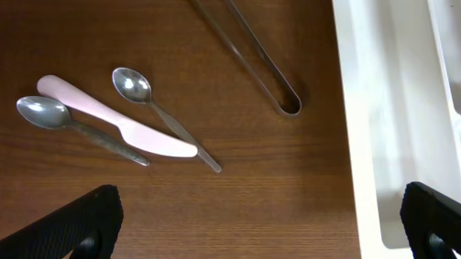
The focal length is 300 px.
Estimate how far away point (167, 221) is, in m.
0.273
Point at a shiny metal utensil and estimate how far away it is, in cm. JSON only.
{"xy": [290, 109], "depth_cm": 30.0}
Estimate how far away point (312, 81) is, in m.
0.307
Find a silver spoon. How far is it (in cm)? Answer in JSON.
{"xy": [41, 109], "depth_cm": 27.5}
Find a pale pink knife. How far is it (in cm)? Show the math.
Pixel: (141, 136)
Edges: (37, 82), (185, 157)
Apparent span = √((185 − 37)² + (157 − 82)²) = 166 px
Actual span ≈ 16.8 cm
Depth = focal length × actual span / apparent span = 300 × 16.8 / 166 = 30.4 cm
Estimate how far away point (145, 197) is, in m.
0.277
